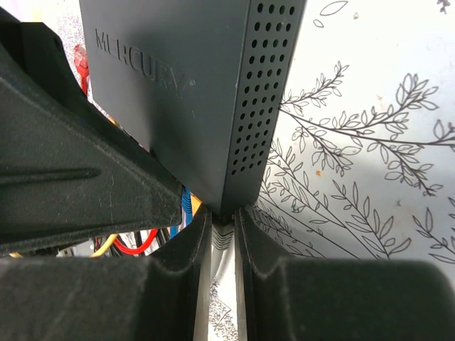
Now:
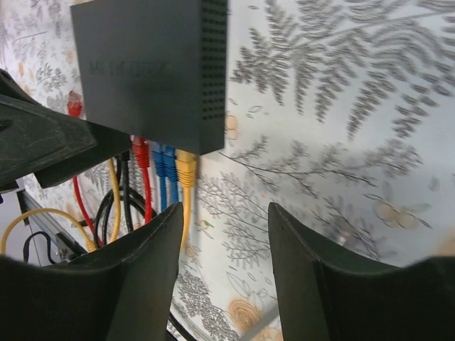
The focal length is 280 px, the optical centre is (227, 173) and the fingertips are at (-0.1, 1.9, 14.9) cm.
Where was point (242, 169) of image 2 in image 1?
[290, 125]
